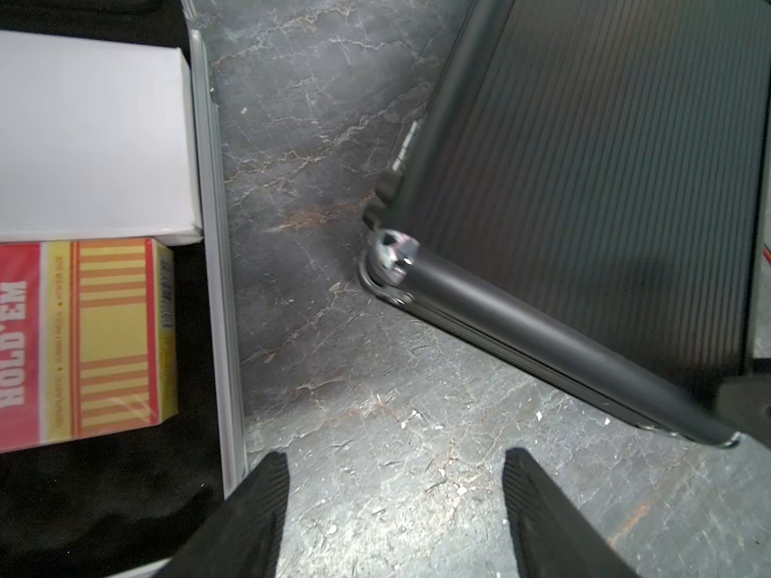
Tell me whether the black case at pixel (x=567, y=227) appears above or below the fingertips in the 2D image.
above
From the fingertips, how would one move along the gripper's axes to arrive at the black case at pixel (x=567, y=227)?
right: 7.5 centimetres / up: 4.4 centimetres / forward: 7.5 centimetres
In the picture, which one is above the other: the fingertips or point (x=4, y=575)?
the fingertips
